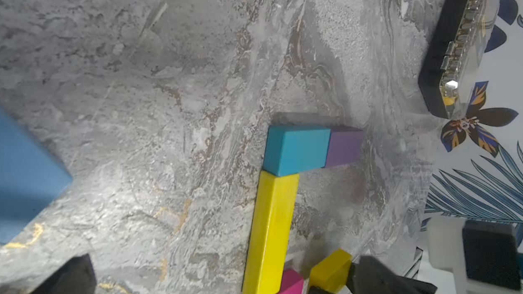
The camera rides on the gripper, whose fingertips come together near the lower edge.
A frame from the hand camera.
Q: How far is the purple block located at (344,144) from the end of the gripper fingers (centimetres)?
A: I'd put it at 17.8 centimetres.
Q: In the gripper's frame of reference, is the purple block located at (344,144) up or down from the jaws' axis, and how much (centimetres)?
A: Shift 3.9 centimetres down.
